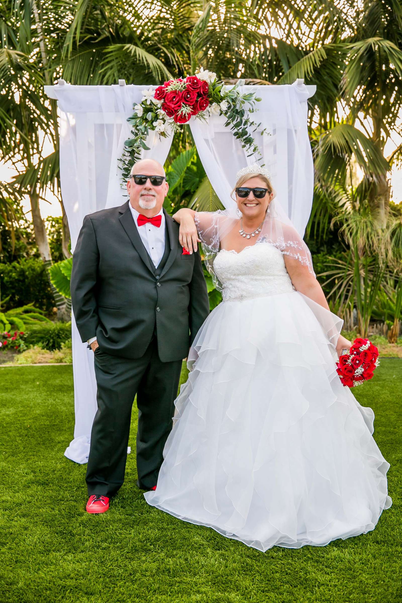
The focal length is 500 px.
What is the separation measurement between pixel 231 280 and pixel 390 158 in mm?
6015

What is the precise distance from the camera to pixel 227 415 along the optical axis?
282cm

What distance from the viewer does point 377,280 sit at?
7.56 metres

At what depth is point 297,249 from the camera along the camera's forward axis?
9.89 feet

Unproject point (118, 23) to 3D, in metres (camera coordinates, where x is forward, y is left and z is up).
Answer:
(7.36, 1.22, 4.08)

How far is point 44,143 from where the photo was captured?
7.90 metres

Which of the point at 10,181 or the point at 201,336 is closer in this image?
the point at 201,336

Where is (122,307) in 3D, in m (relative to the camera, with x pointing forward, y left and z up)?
(2.93, 0.46, -0.03)

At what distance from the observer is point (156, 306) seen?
9.75 feet

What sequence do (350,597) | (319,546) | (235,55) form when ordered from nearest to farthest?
1. (350,597)
2. (319,546)
3. (235,55)

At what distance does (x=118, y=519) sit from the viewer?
114 inches

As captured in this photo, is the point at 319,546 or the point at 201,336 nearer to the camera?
the point at 319,546

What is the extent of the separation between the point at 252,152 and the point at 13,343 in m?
6.31

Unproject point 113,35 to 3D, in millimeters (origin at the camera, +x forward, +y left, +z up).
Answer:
(7383, 1287, 3920)

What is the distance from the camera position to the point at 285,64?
7.45 metres

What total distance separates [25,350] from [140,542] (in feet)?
21.0

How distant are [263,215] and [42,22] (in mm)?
6080

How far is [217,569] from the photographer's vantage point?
7.82 feet

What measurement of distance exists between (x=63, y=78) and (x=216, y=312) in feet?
17.8

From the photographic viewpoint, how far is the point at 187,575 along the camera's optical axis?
2348mm

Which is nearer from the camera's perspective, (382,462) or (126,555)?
(126,555)

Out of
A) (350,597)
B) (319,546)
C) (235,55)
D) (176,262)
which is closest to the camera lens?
(350,597)

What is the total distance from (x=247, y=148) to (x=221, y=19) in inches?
172
